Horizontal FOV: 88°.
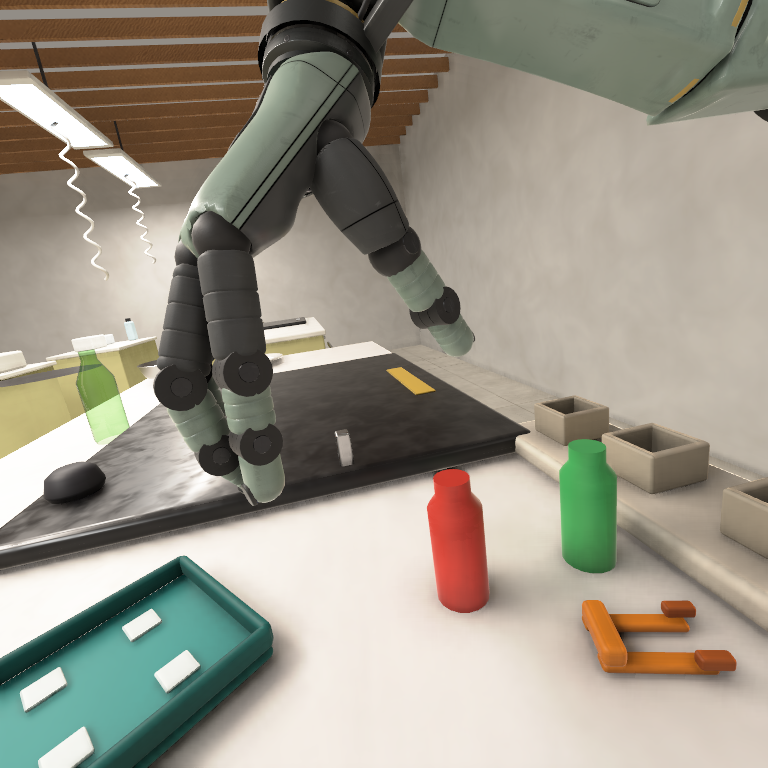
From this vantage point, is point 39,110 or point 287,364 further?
point 39,110

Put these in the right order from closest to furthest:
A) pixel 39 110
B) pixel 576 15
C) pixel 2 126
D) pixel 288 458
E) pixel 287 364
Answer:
pixel 576 15 < pixel 288 458 < pixel 287 364 < pixel 39 110 < pixel 2 126

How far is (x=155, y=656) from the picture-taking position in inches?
10.89

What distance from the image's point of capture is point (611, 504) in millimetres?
296

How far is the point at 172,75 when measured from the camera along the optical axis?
11.786 ft

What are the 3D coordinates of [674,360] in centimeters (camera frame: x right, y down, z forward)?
(159.2, -12.9, 218.5)

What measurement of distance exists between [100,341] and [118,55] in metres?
2.505

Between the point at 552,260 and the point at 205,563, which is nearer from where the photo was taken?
the point at 205,563

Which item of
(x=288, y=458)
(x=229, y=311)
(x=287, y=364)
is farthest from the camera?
(x=287, y=364)

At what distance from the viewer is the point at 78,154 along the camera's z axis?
194.05 inches

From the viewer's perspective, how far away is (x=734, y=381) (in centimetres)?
189.4

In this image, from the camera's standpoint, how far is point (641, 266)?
89.88 inches

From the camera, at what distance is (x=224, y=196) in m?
0.152

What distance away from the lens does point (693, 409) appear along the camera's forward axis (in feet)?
6.978

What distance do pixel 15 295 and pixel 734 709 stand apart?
25.089 feet

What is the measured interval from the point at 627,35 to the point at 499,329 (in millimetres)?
3991

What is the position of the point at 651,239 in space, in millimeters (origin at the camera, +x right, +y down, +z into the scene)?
(1469, -794, 2189)

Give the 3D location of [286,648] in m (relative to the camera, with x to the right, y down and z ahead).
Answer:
(-0.069, 0.186, 0.280)

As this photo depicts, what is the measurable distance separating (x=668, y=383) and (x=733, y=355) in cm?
39.5

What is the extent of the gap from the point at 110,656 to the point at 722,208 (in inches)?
98.87

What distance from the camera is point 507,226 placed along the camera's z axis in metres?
3.575

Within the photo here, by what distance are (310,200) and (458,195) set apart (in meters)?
2.639

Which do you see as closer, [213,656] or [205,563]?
[213,656]
